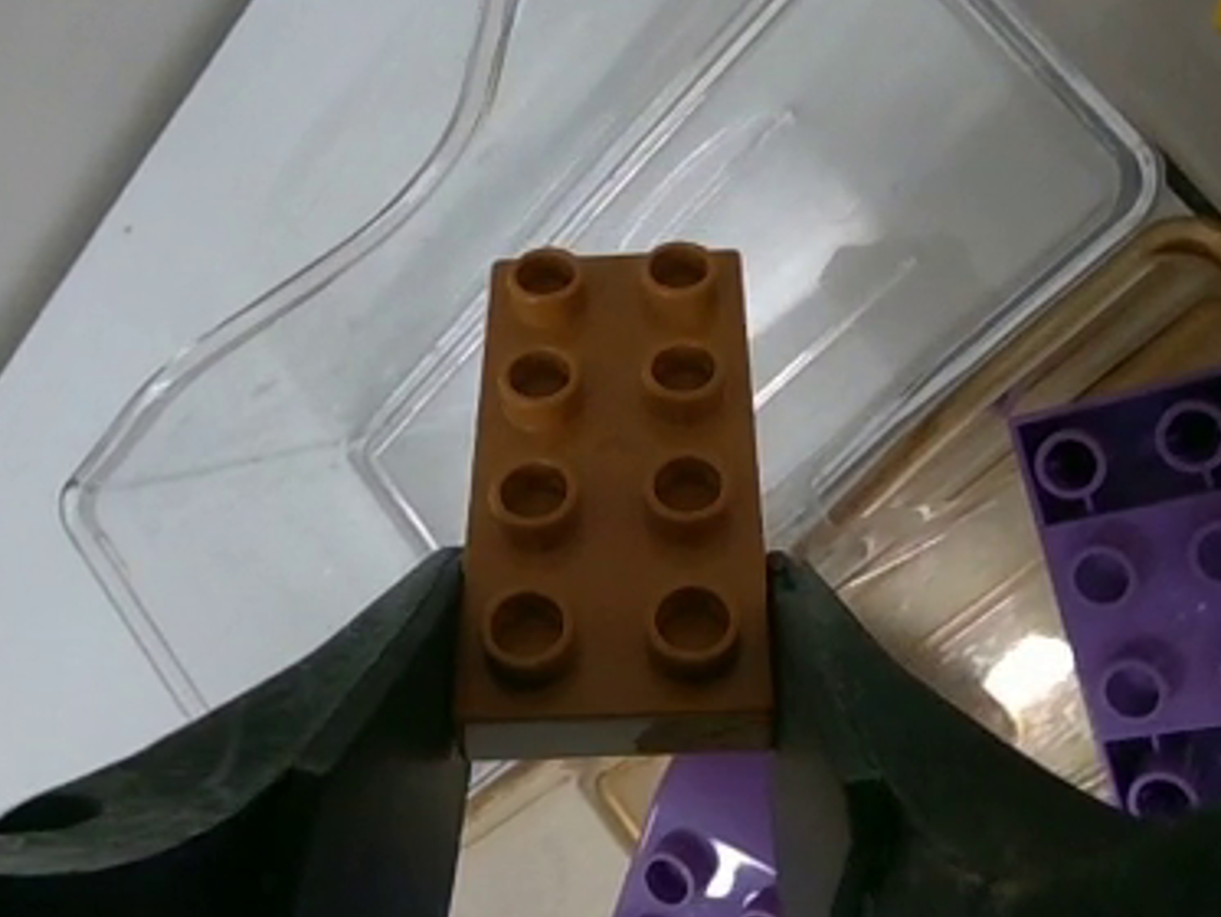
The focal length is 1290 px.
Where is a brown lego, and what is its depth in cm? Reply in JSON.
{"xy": [610, 463], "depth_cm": 14.6}
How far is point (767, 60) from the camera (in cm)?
21.4
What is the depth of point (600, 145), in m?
0.230
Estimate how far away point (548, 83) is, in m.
0.233
